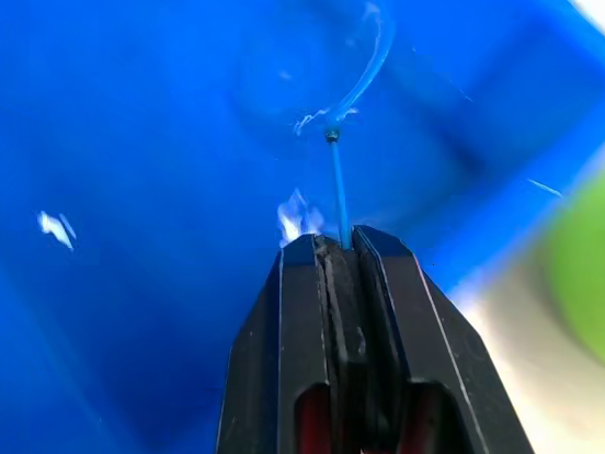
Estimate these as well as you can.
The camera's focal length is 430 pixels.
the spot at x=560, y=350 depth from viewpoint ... 16 cm
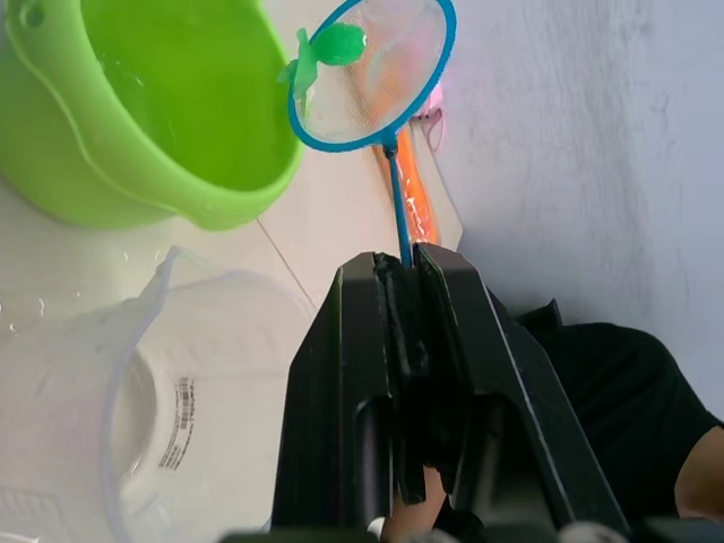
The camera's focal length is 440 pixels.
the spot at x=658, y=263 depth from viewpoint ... 75 cm
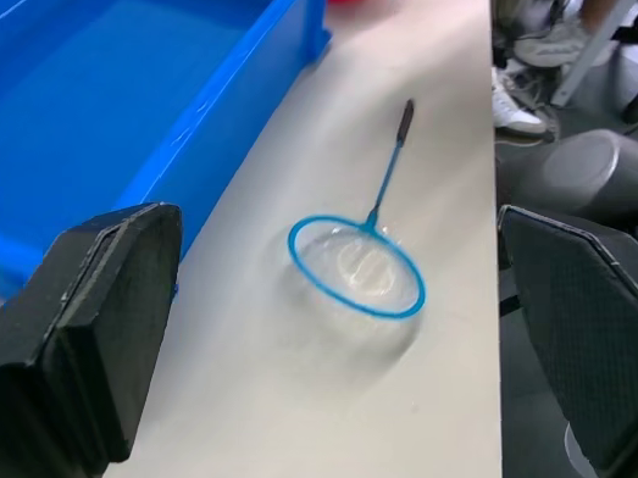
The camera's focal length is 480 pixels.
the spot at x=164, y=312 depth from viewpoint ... 9 cm
